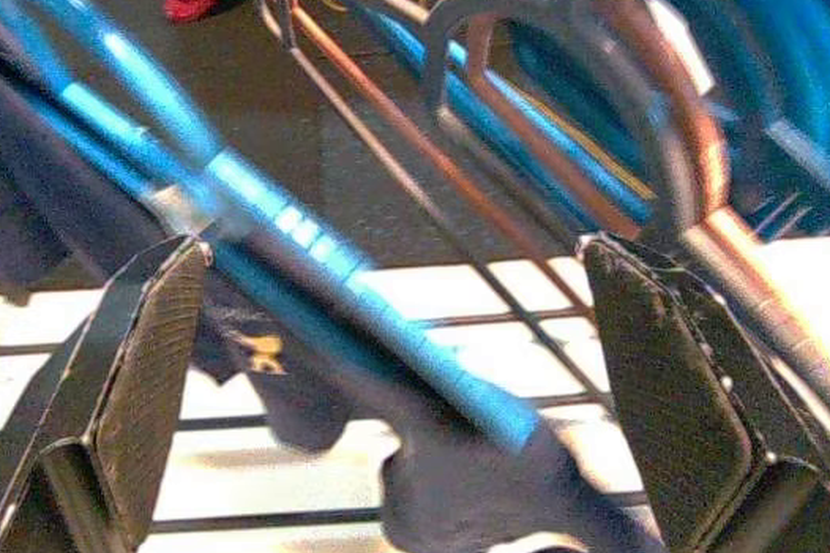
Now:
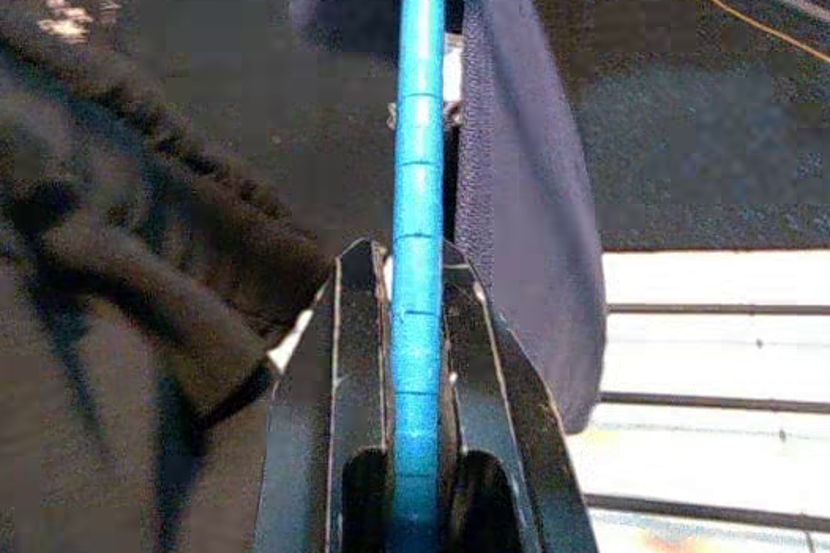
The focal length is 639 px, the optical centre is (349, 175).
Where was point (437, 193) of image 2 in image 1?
moved
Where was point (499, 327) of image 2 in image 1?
on the gripper
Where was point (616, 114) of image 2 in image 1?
[350, 141]
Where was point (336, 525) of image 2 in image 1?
on the gripper
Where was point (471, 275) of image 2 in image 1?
on the gripper
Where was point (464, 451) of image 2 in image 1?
on the gripper
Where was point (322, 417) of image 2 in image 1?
on the gripper
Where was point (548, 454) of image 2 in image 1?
on the gripper
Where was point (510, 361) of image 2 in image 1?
on the gripper
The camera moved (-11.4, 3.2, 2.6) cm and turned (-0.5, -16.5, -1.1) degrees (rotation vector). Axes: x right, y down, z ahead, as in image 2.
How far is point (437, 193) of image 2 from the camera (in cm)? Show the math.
In image 1: it moved, so can't triangulate
Depth by eye ≈ 8.5 cm
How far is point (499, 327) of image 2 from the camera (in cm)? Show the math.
In image 1: it moves with the camera, so can't triangulate
Depth by eye ≈ 8.1 cm
